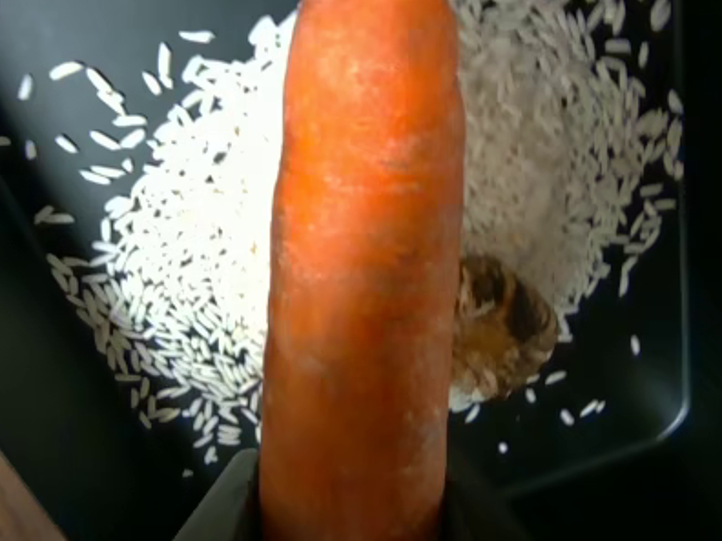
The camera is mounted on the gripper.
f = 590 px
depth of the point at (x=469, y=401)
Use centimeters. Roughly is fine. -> About 18 cm
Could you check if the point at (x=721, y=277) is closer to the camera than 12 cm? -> No
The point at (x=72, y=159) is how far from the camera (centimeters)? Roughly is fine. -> About 13 cm
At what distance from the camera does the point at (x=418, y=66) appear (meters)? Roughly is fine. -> About 0.07 m
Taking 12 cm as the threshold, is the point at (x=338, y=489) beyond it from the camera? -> No
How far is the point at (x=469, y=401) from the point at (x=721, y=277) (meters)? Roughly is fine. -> About 0.08 m
